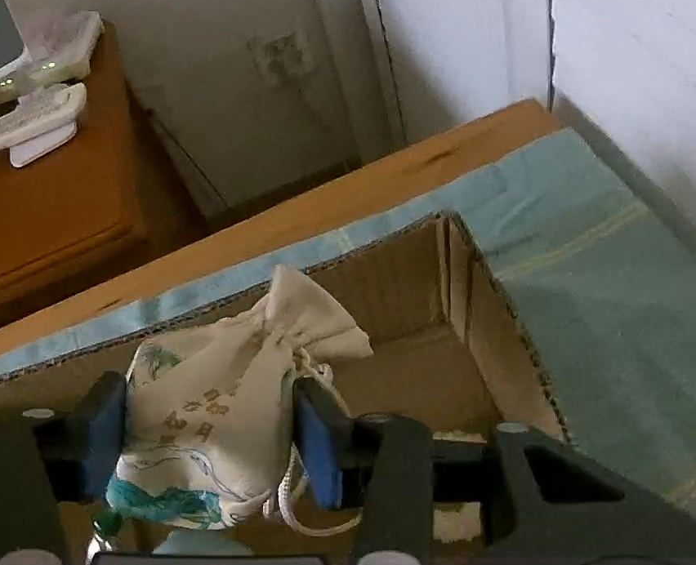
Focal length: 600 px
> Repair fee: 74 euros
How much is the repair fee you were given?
74 euros.
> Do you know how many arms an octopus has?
An octopus has eight arms.
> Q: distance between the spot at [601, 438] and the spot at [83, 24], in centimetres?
64.8 centimetres
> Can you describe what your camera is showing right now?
My gripper is holding a small patterned cloth bag over an open cardboard box, which sits on a table with a greenish-blue cloth.
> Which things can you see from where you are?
I can see a cream drawstring bag, a cardboard box, a blue-green cloth, brown wooden furniture, a wall socket and my gripper.
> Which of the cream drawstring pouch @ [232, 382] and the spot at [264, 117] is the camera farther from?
the spot at [264, 117]
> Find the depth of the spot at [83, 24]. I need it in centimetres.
59.6 centimetres
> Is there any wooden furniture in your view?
Yes, there is.
